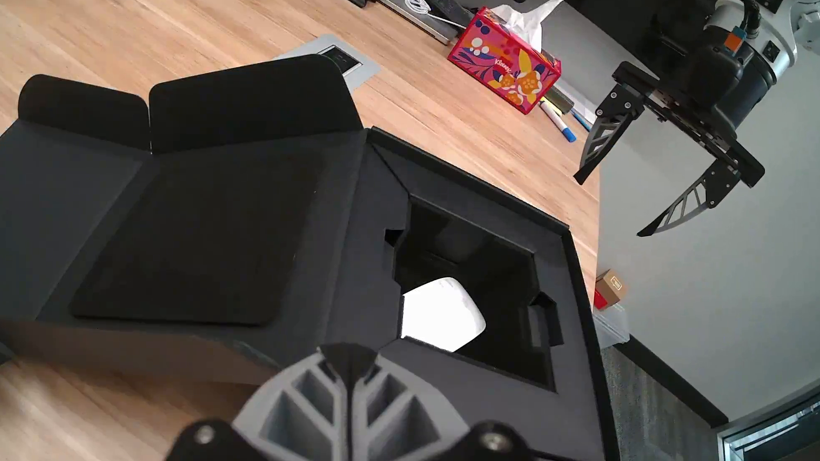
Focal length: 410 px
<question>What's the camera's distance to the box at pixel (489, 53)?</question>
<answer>~85.7 centimeters</answer>
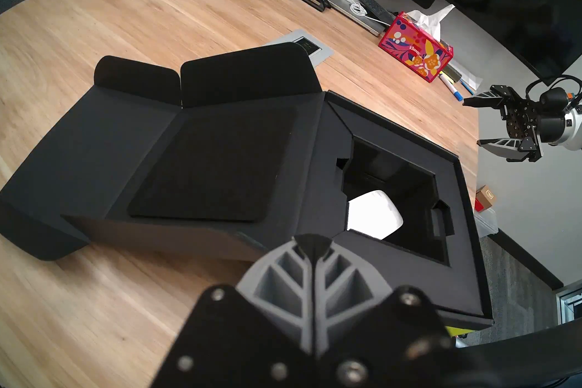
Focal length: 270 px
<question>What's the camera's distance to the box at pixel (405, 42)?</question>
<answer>~85.7 centimeters</answer>
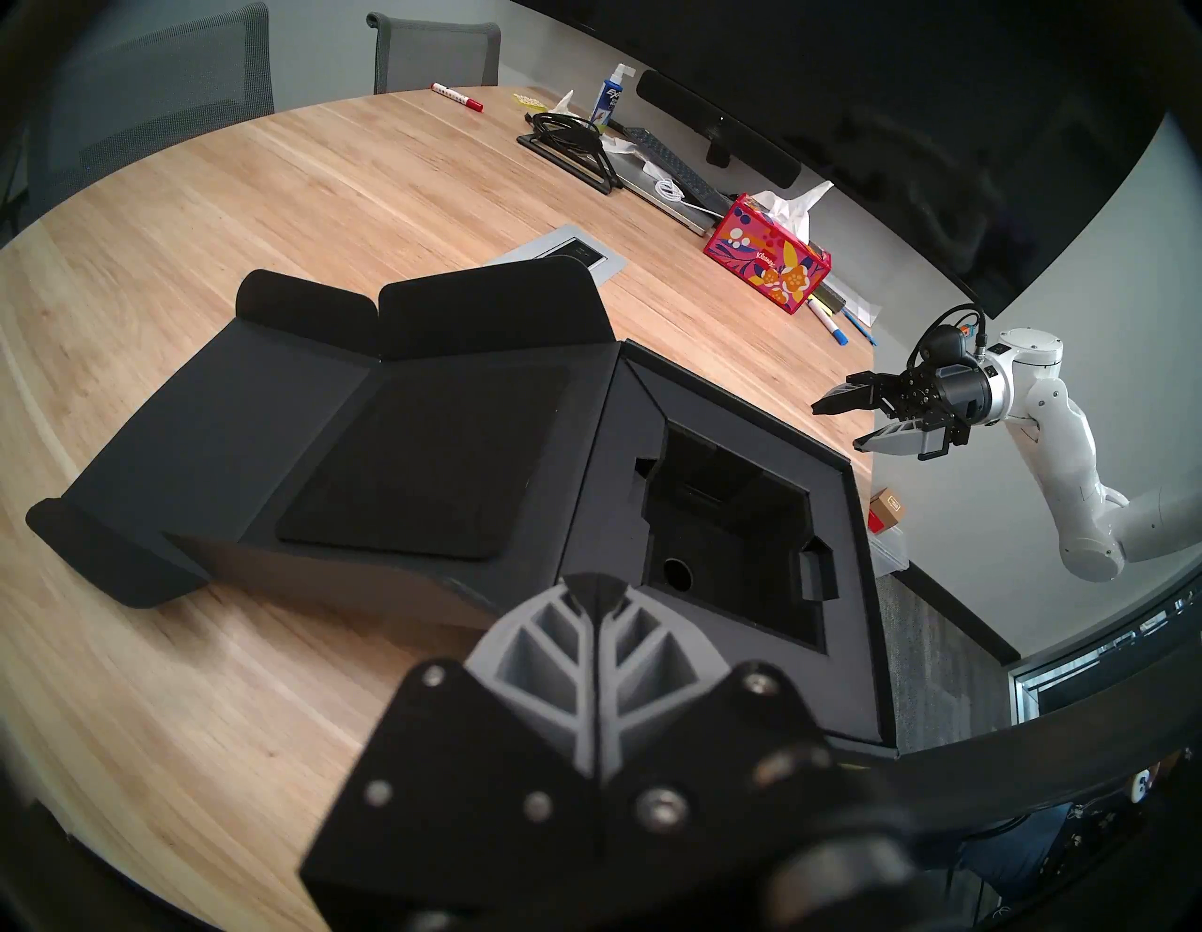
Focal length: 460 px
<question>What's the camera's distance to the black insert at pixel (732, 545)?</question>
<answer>~37.1 centimeters</answer>
